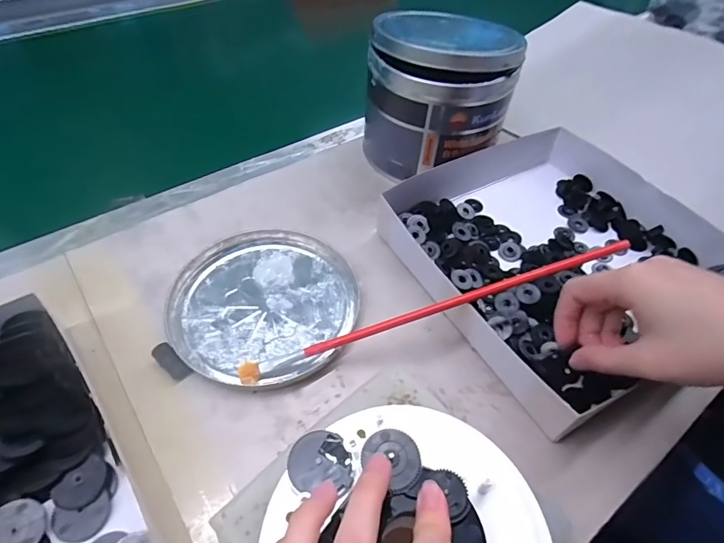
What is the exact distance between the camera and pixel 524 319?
0.31 m

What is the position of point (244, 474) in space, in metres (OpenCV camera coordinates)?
(-0.065, 0.112, 0.245)

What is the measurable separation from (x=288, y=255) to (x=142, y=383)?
0.13m

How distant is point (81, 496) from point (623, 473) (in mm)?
295

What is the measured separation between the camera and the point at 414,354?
0.978 ft

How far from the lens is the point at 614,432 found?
0.26 meters

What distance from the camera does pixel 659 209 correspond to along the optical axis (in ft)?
1.17

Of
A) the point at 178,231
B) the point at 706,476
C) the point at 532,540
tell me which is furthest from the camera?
the point at 706,476

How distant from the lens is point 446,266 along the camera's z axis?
1.101 ft

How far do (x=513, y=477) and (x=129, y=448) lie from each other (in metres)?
0.21

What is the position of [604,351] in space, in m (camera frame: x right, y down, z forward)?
(0.135, 0.044, 0.242)

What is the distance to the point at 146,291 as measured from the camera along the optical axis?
0.32 meters

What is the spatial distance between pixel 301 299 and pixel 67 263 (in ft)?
0.58

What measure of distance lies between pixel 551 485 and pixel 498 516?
0.07m

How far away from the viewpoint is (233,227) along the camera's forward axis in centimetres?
36.5

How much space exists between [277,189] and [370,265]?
11.3 centimetres

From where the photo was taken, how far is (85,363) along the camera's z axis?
282mm

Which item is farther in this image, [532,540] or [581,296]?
[581,296]

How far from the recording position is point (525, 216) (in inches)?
18.51

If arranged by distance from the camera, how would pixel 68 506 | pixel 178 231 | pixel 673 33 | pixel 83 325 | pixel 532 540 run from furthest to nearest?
pixel 673 33 > pixel 178 231 > pixel 83 325 > pixel 68 506 > pixel 532 540

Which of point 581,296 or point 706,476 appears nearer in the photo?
point 581,296

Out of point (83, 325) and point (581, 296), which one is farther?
point (83, 325)

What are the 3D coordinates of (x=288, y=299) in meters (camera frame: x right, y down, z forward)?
(-0.053, 0.020, 0.321)
